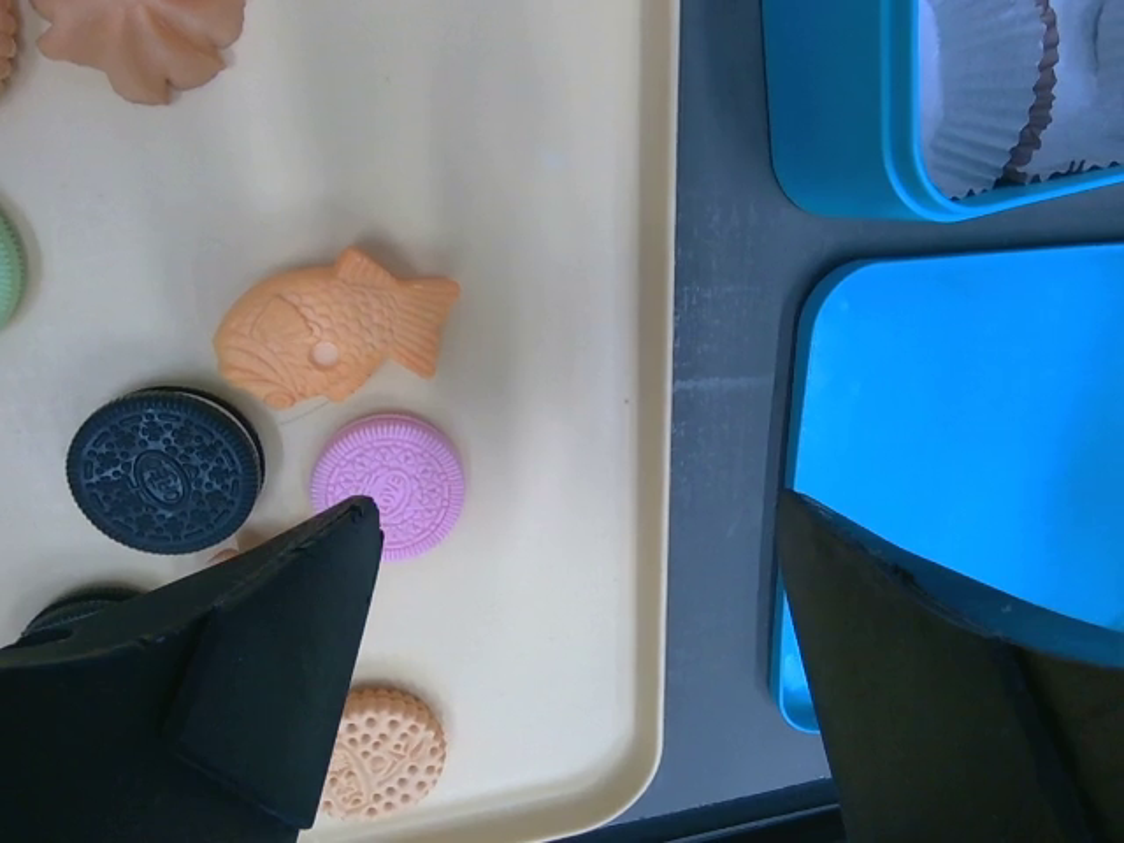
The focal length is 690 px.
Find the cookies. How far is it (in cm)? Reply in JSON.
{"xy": [332, 334], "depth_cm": 17.5}
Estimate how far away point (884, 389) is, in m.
0.24
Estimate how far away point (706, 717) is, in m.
0.27
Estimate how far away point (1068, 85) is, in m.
0.21
